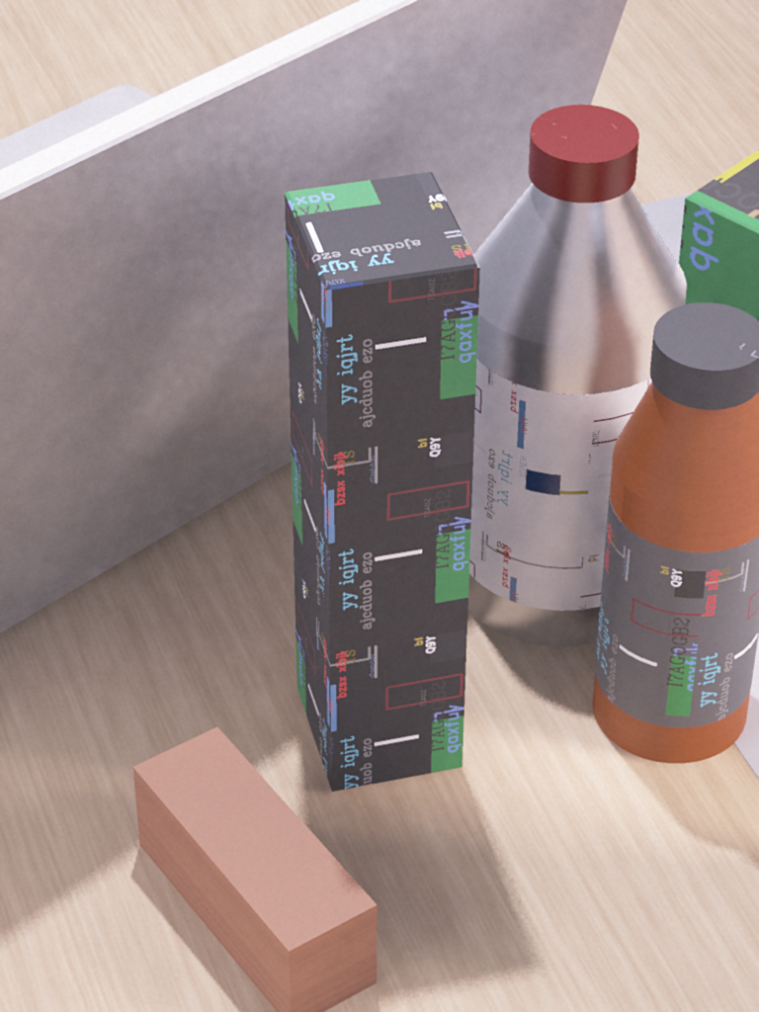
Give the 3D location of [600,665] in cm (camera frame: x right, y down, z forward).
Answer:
(6.4, 4.6, 73.5)

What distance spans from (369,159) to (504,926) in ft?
0.730

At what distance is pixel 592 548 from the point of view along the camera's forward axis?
0.749m

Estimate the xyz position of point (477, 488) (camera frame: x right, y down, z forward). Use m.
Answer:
(0.029, -0.005, 0.752)

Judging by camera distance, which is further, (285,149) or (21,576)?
(21,576)

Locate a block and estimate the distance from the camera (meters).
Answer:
(256, 876), 0.662 meters

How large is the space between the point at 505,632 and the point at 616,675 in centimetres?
5.9

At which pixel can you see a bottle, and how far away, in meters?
(684,545), 0.682 meters

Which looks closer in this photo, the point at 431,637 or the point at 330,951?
the point at 330,951

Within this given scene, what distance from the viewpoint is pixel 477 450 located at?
29.25 inches

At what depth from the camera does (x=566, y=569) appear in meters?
0.753

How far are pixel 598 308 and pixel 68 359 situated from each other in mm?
146

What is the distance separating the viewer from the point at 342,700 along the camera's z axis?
704 mm

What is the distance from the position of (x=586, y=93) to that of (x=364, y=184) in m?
0.179

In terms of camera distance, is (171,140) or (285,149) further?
(285,149)

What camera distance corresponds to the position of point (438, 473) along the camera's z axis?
0.660 m

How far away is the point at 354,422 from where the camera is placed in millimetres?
641

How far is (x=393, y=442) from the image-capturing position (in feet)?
2.128

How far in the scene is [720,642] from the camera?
27.84 inches
